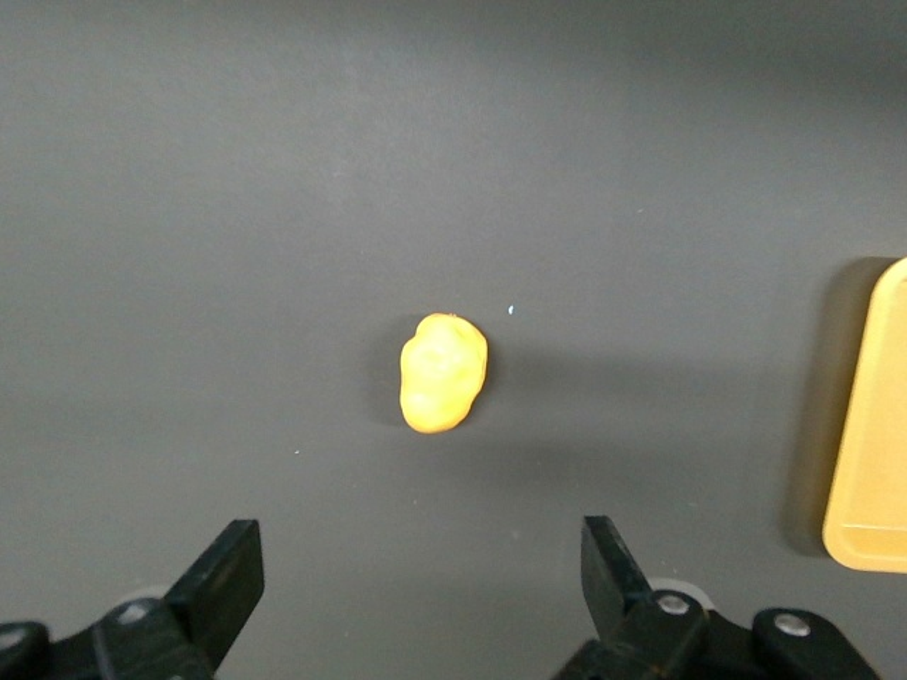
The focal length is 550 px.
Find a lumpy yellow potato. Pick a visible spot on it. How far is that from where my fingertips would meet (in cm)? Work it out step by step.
Where the fingertips would meet: at (423, 553), depth ≈ 16.4 cm
Lumpy yellow potato: at (445, 357), depth ≈ 40.0 cm
Forward = object depth - fingertip depth = 40.0 - 16.4 = 23.6 cm
Right of the fingertips ≈ 0.1 cm
Down from the fingertips ≈ -5.4 cm
Straight-line distance = sqrt(forward^2 + right^2 + down^2) = sqrt(23.6^2 + 0.1^2 + (-5.4)^2) = 24.2 cm
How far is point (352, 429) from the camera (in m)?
0.47
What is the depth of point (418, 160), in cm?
42.2
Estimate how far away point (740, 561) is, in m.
0.49
